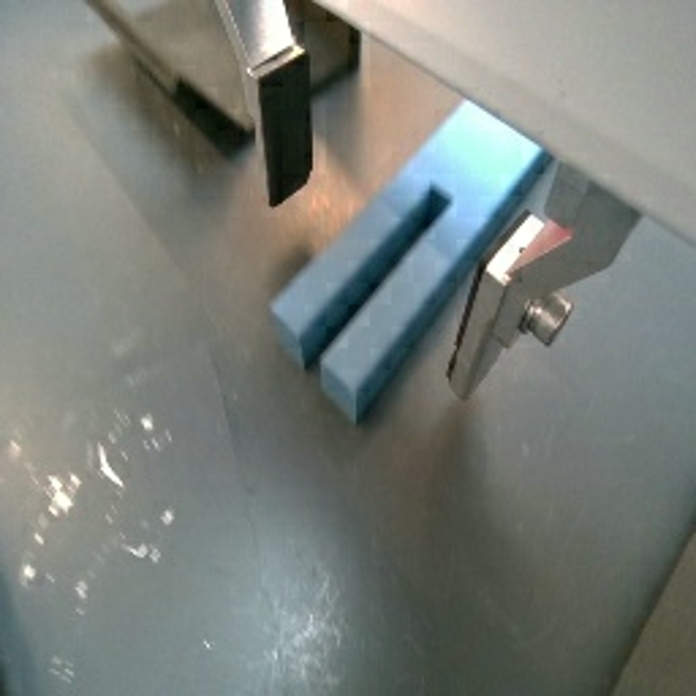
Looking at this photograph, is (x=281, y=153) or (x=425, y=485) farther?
(x=281, y=153)

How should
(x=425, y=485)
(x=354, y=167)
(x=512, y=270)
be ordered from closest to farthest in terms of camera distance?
(x=512, y=270), (x=425, y=485), (x=354, y=167)

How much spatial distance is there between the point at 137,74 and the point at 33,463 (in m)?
0.178

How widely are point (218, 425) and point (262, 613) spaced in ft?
0.158

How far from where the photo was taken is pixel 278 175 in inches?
6.42

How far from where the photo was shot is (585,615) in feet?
0.379

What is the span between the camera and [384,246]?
0.523 feet

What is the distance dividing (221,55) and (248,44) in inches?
4.47

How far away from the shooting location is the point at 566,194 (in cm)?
8.8

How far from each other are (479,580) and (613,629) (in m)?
0.036

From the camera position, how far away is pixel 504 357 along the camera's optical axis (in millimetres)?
153

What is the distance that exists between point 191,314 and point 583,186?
0.134m

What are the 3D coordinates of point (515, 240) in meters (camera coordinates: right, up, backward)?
(0.043, 0.021, -0.105)

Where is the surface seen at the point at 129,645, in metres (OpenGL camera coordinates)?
(-0.058, -0.061, -0.115)

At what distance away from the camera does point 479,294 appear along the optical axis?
109 millimetres

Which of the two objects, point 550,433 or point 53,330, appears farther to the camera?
point 53,330

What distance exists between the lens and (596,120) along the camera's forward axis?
0.061 meters

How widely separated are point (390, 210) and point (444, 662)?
115 millimetres

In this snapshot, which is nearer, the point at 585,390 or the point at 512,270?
the point at 512,270

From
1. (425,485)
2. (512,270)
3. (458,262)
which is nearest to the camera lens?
(512,270)

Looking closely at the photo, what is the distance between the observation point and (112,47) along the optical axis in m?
0.254

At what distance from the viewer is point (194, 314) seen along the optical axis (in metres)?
0.165

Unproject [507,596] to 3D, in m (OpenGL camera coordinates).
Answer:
(0.047, -0.052, -0.118)
